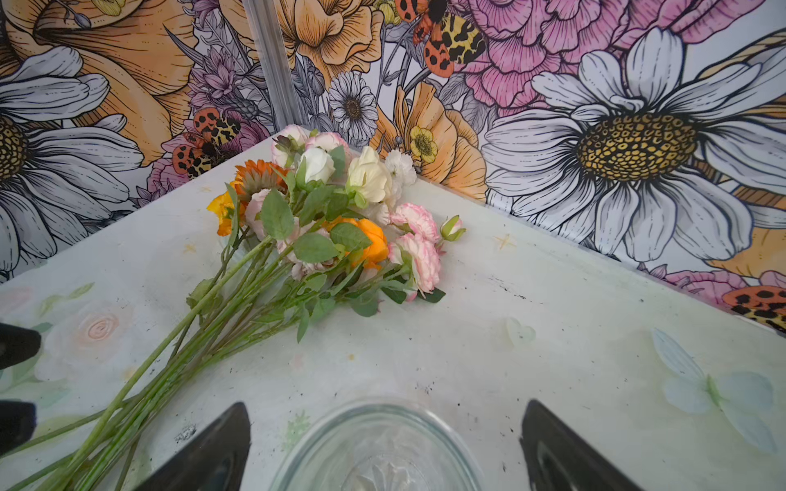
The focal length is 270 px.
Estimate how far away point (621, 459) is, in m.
0.247
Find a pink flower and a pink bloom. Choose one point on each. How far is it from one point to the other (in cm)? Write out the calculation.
Pink flower: pixel (413, 215), depth ≈ 36.1 cm
Pink bloom: pixel (427, 266), depth ≈ 31.1 cm
Gap across the image ≈ 6.3 cm
Depth gap = 36.1 - 31.1 = 5.0 cm
Distance = sqrt(gap across the image^2 + depth gap^2) = sqrt(6.3^2 + 5.0^2) = 8.0 cm
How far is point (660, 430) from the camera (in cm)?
26.0
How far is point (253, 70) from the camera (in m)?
0.567
